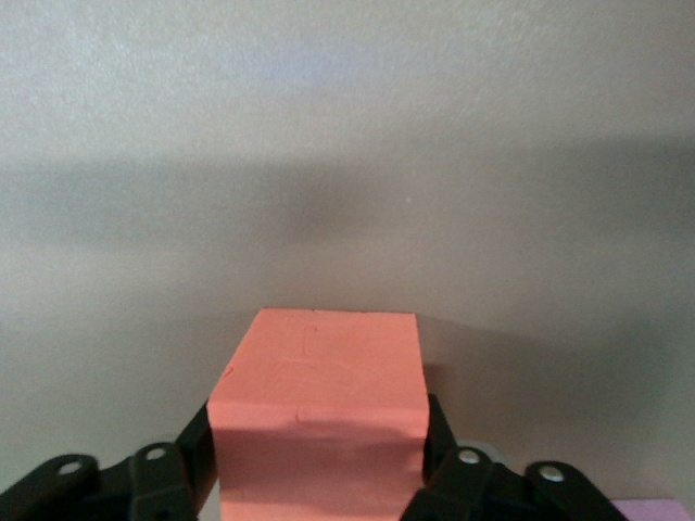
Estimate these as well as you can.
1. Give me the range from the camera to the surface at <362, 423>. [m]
Somewhere near 0.116 m.
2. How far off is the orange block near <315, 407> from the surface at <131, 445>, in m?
Roughly 0.132 m.
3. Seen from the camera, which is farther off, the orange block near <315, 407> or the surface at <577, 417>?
That's the surface at <577, 417>.
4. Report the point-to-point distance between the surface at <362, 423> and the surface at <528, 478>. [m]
0.044 m or so.
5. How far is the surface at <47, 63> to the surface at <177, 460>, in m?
About 0.137 m apart.
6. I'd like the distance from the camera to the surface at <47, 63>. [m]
That's 0.142 m.
